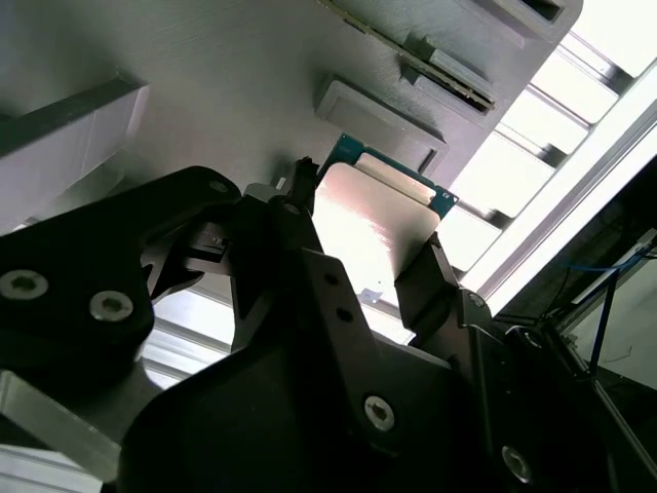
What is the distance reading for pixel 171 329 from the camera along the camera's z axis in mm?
232

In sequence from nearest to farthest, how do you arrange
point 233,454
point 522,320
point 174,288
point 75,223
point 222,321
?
point 233,454, point 75,223, point 174,288, point 222,321, point 522,320

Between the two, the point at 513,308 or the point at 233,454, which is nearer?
the point at 233,454

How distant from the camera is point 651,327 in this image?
46.62 inches

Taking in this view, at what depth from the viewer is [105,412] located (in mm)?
61

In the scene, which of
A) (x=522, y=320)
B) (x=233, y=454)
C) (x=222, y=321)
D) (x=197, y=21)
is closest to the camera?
(x=233, y=454)

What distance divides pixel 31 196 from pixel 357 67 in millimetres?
126

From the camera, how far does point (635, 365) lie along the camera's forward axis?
1.277 meters

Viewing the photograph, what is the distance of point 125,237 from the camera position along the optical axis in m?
0.085

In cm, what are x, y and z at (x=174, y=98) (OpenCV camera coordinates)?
(-6.6, -6.2, 17.4)

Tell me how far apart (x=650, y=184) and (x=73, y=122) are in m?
1.105

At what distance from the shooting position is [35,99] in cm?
17.5

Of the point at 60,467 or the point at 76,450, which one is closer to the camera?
the point at 76,450

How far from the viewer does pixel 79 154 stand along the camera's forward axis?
5.53 inches

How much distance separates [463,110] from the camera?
0.156 meters

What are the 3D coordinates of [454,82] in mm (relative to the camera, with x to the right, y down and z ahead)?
(47, -59, 149)

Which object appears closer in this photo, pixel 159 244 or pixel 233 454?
pixel 233 454

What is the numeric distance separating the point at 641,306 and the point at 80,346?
1433mm

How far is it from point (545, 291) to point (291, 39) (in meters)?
1.315

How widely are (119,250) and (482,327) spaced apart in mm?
94

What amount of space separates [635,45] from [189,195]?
0.191 meters

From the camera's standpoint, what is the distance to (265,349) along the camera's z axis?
0.253 ft

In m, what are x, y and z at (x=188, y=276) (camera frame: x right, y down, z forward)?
(-0.040, 0.010, 0.117)
